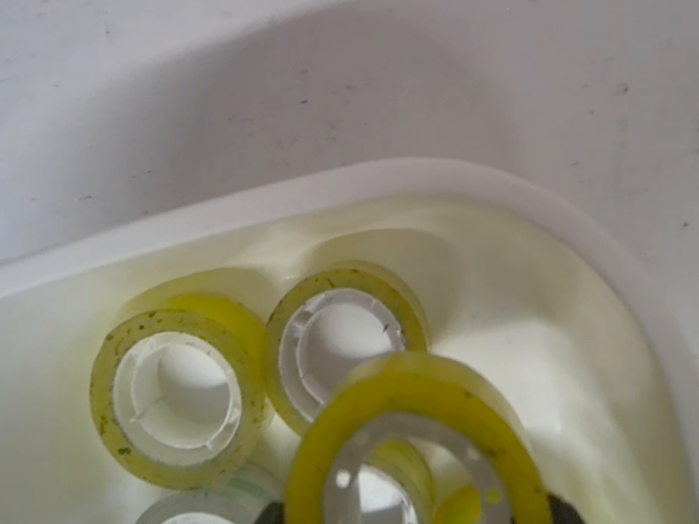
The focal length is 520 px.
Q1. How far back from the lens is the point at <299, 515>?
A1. 0.080 m

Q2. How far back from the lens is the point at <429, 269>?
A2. 0.148 m

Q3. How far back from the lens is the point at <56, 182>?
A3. 0.172 m

